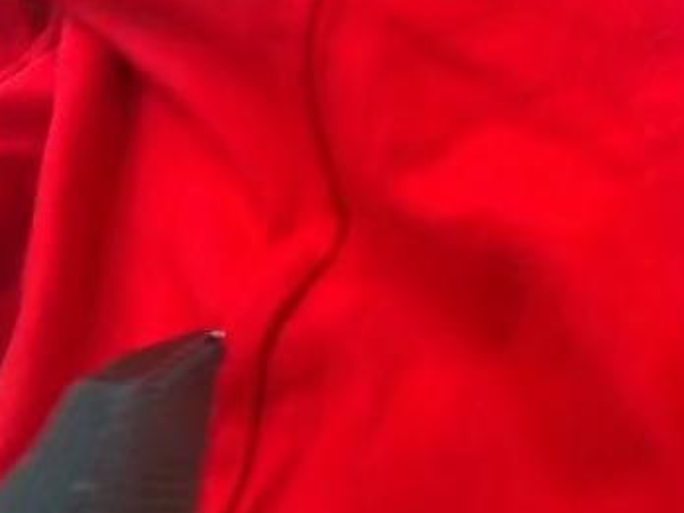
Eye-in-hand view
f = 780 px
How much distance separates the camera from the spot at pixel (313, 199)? 12.9 centimetres
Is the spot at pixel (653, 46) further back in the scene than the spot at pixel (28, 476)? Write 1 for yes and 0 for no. 1
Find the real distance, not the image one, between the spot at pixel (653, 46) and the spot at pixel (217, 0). 7.9 centimetres
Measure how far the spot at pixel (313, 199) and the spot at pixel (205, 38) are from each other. 4.1 centimetres
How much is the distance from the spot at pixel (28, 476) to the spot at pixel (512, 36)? 8.8 centimetres
